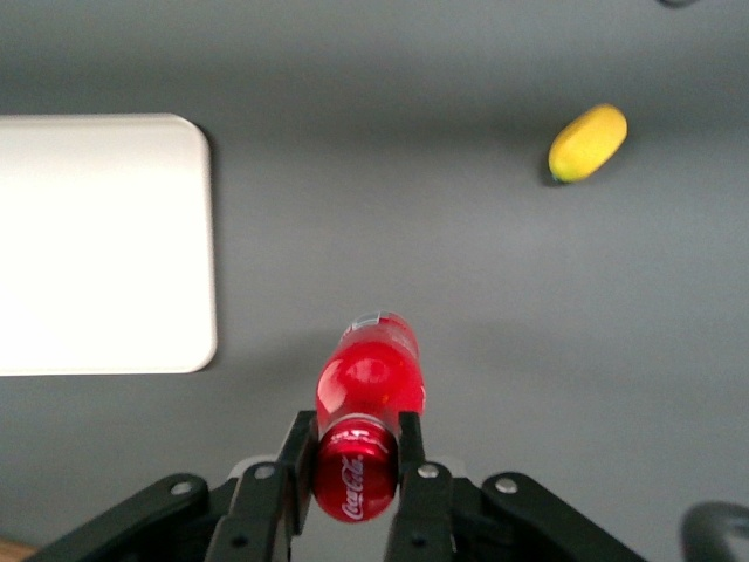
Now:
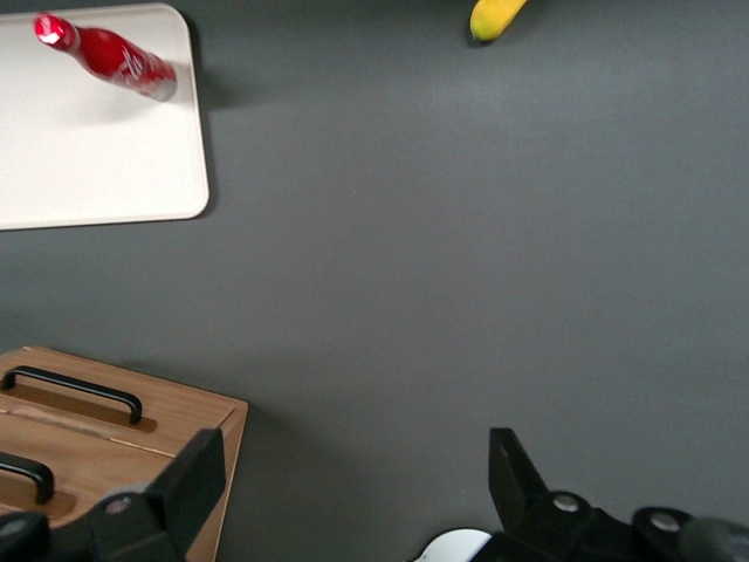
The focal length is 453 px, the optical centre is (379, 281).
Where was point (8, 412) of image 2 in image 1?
out of view
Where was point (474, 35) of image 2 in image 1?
[555, 176]
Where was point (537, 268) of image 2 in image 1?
[619, 446]
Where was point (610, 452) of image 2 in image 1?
out of view
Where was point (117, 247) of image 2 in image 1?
[91, 404]
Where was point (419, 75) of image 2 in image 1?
[486, 215]
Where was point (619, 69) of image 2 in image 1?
[716, 220]
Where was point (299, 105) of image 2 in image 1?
[338, 243]
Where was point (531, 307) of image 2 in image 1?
[611, 493]
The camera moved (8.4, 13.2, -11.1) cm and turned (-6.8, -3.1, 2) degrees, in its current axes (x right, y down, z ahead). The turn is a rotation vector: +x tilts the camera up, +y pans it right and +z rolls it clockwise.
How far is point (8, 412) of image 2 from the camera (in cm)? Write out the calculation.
Same point in image 1: out of view, so can't triangulate
Depth ≈ 48.7 cm
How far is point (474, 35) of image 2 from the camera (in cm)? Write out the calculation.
Same point in image 1: (555, 176)
Lens distortion: small
With the camera's turn undone = (555, 176) rotated by (6.8, 3.1, -2) degrees = (586, 107)
Parallax in x = 586 − 474 = 112 px
Pixels from centre = 586 − 379 = 207 px
Depth = (focal length × move right − pixels from centre × move ahead) ÷ parallax = (453 × 8.4 − 207 × (-11.1)) ÷ 112 = (3805.2 − (-2297.7)) ÷ 112 = 6102.9 ÷ 112 = 54.5 cm
